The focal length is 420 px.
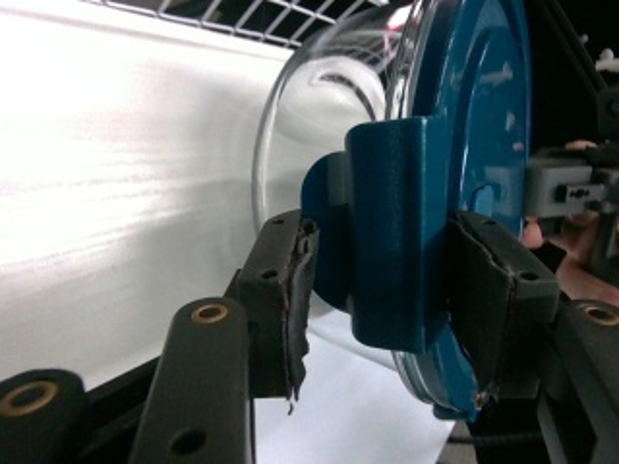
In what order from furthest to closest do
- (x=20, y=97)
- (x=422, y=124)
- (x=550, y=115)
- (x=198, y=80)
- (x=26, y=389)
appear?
(x=550, y=115), (x=198, y=80), (x=20, y=97), (x=422, y=124), (x=26, y=389)

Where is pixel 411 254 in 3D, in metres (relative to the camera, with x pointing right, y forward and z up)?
(0.023, 0.092, -0.005)

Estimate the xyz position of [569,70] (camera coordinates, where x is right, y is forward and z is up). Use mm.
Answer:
(622, 952, 387)

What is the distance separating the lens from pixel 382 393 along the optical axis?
19.06 inches

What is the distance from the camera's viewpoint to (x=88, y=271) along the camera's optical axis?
0.308m

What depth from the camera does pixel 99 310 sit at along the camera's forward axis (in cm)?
30.2

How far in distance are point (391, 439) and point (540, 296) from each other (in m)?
0.458

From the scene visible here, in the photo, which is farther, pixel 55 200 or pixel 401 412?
pixel 401 412

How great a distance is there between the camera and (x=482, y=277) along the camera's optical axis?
0.080m

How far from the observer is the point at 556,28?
941mm

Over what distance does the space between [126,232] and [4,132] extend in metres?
0.109

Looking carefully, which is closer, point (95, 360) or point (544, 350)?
point (544, 350)

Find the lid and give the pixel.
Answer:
(471, 116)

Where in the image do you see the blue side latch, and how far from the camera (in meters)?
(395, 223), 0.092 meters

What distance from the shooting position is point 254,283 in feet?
0.248

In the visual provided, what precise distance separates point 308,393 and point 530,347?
37.2cm

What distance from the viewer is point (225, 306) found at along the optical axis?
0.242ft

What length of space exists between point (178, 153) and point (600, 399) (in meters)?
0.416

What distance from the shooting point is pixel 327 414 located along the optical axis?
1.366 ft
